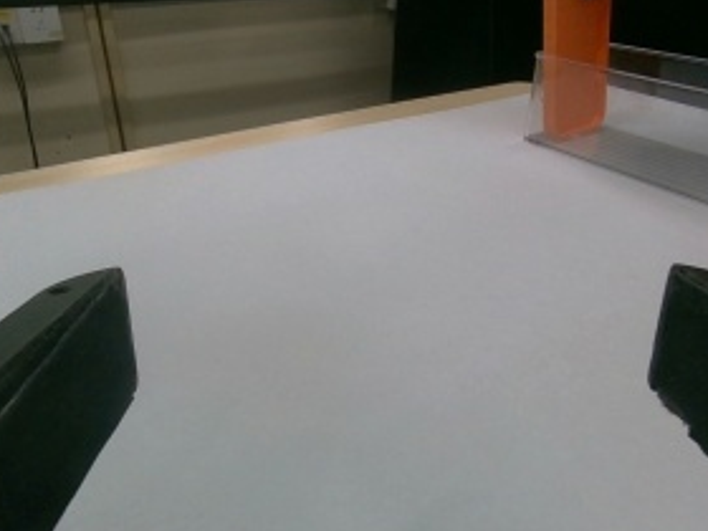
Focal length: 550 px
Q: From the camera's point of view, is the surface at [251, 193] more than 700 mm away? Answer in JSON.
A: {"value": false}
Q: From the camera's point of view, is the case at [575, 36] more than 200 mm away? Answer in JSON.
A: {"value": true}
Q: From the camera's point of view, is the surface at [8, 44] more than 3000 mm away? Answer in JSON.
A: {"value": false}
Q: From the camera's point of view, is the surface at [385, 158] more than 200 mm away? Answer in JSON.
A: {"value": true}
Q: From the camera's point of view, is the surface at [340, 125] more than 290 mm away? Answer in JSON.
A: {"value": true}
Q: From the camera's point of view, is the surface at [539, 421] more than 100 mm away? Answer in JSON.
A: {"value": true}
